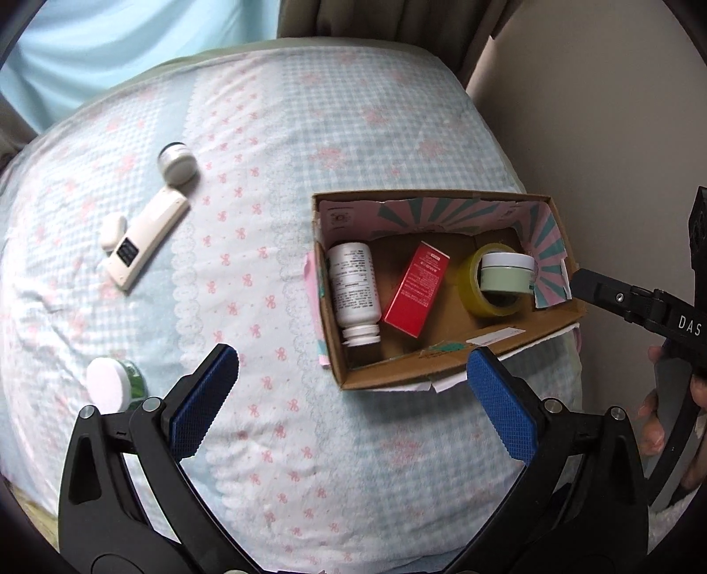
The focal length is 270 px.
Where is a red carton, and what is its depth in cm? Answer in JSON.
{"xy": [416, 289], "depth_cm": 28.4}
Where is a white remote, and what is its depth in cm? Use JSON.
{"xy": [146, 239], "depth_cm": 28.5}
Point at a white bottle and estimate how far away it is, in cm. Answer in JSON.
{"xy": [354, 289], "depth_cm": 26.8}
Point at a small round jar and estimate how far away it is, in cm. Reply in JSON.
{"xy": [176, 164], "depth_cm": 29.3}
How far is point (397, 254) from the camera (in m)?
0.329
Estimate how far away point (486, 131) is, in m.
0.433
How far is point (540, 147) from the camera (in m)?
0.495
